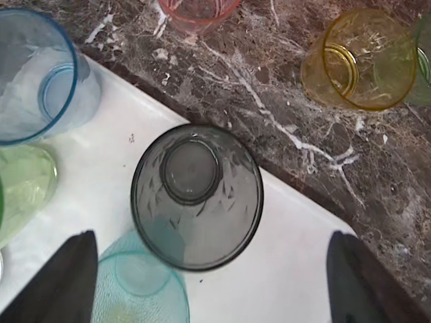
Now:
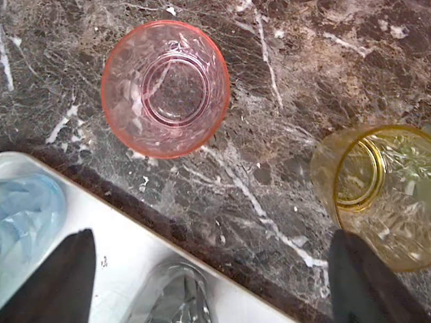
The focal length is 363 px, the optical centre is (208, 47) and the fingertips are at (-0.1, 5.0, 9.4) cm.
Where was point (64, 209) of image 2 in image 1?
[101, 93]
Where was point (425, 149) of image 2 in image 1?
[388, 33]
